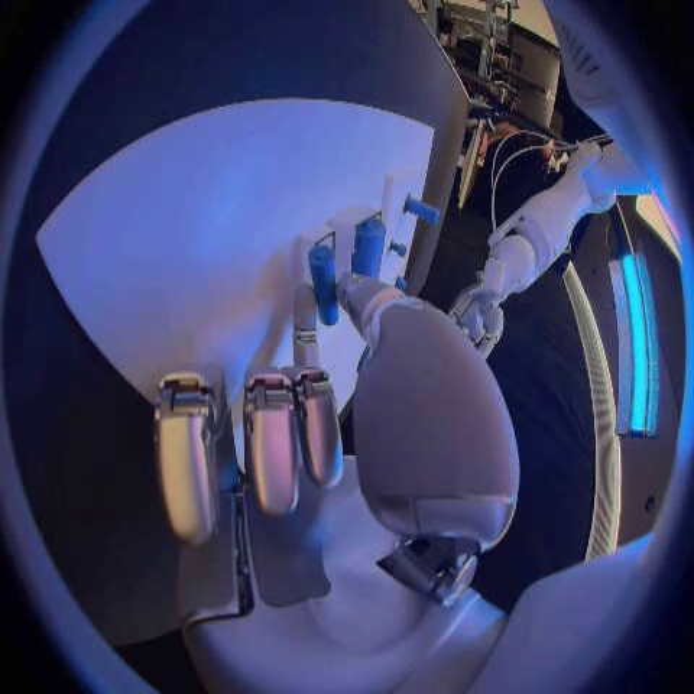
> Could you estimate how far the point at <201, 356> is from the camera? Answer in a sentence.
In camera coordinates, the point at <201, 356> has a depth of 8.8 centimetres.
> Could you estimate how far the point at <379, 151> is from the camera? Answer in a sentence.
In camera coordinates, the point at <379, 151> has a depth of 13.7 centimetres.
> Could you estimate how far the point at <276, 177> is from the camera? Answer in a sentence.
In camera coordinates, the point at <276, 177> has a depth of 8.3 centimetres.
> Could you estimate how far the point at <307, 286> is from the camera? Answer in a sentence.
In camera coordinates, the point at <307, 286> has a depth of 13.0 centimetres.
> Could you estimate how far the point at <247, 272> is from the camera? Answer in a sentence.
In camera coordinates, the point at <247, 272> has a depth of 9.5 centimetres.
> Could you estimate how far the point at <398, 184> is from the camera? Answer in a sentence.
In camera coordinates, the point at <398, 184> has a depth of 18.3 centimetres.
